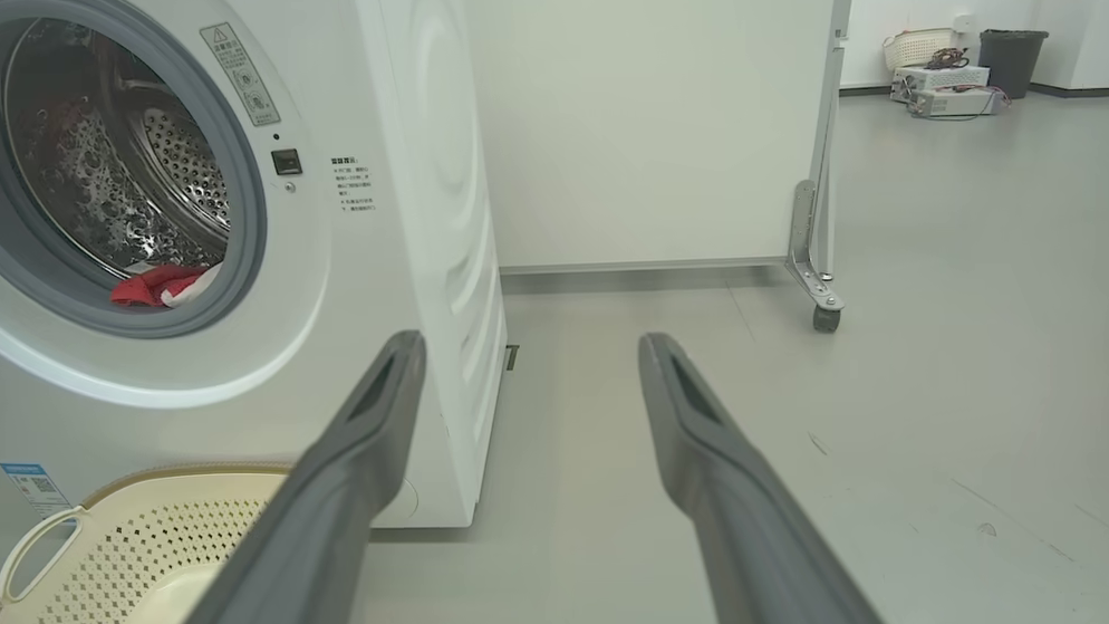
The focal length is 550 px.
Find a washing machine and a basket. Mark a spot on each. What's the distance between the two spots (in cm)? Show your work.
Washing machine: pixel (106, 145), depth ≈ 60.4 cm
Basket: pixel (909, 48), depth ≈ 283.4 cm
Difference across the image ≈ 291.9 cm
Depth difference = 283.4 − 60.4 = 223.0 cm
Total distance = √(difference across the image² + depth difference²) = √(291.9² + 223.0²) = 367.3 cm
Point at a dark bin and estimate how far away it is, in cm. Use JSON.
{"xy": [1009, 54], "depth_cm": 257.3}
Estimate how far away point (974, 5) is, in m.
2.71
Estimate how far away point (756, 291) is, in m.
1.19
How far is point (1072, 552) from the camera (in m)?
0.57
